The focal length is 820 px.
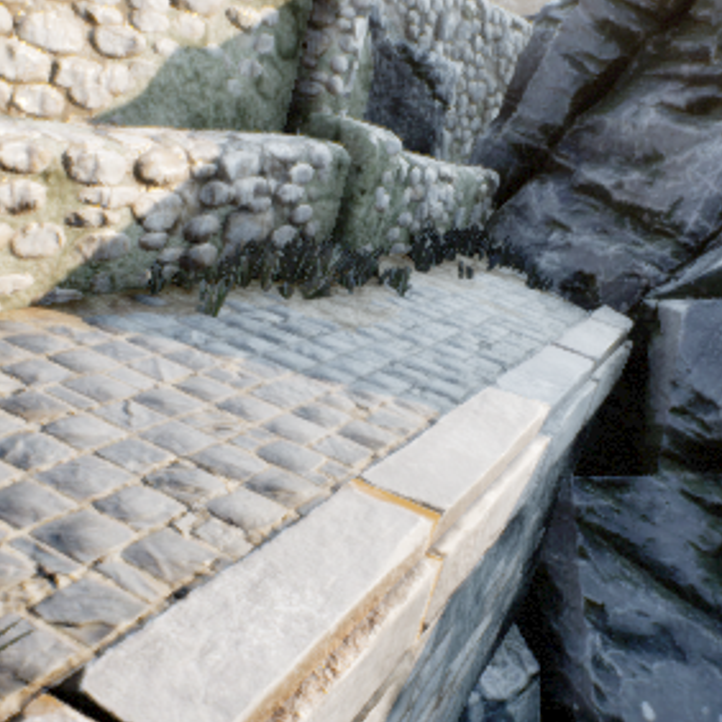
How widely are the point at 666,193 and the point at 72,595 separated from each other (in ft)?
23.8

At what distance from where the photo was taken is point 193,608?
2247mm

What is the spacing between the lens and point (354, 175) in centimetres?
676

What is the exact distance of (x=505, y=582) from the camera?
5.56m

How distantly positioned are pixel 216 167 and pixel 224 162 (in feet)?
0.26

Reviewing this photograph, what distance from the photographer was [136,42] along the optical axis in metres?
5.48

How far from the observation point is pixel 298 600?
93.6 inches

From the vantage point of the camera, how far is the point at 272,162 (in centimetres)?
580

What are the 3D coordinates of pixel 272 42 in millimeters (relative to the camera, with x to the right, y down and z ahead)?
(-686, -2603, 6703)

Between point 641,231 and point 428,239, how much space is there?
2229mm

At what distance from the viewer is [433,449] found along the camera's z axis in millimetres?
3591

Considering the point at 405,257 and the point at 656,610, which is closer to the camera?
the point at 656,610

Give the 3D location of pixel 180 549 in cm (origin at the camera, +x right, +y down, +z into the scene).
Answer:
(-56, 60, 271)

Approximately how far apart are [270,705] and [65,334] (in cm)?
259

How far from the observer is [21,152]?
3969 mm

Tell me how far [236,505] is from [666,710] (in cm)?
452

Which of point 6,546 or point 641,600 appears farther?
point 641,600

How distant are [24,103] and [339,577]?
3709mm

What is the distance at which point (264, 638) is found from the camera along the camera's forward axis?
2.19m

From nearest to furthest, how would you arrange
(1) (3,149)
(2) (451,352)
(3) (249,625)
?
(3) (249,625) < (1) (3,149) < (2) (451,352)

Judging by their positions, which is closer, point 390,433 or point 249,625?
point 249,625

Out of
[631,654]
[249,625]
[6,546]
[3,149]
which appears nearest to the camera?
[249,625]

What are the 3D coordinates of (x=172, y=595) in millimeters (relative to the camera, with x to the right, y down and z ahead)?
(-534, 680, 2487)
